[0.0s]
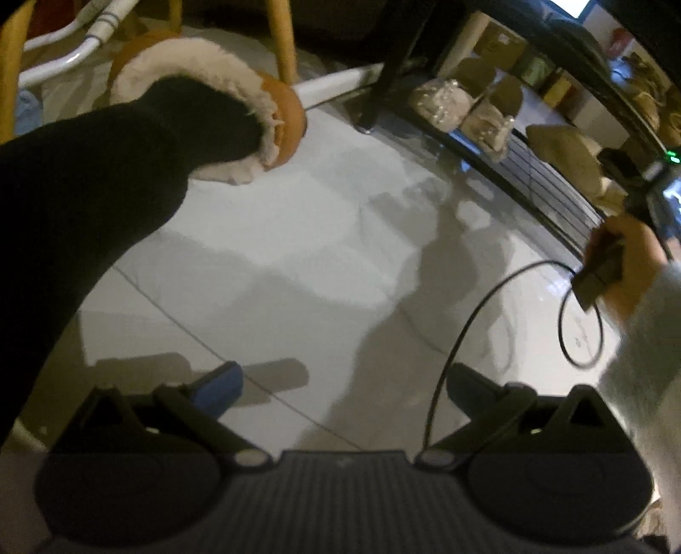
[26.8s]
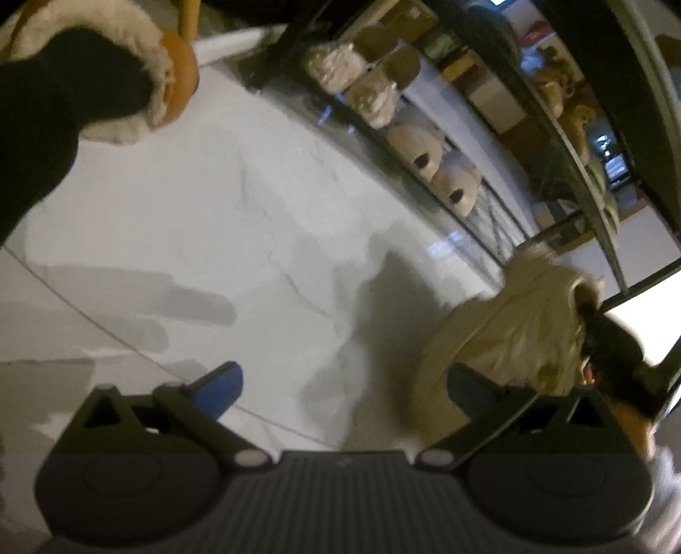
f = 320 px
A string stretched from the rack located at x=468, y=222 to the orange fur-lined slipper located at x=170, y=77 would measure 45.0 centimeters.
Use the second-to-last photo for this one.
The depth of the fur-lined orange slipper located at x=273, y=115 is 24.5 centimeters.
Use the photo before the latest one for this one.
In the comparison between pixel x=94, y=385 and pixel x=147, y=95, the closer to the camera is pixel x=94, y=385.
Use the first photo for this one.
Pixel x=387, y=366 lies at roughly 23.8 centimeters from the camera.
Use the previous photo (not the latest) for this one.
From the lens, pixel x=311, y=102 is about 29.0 centimeters away.
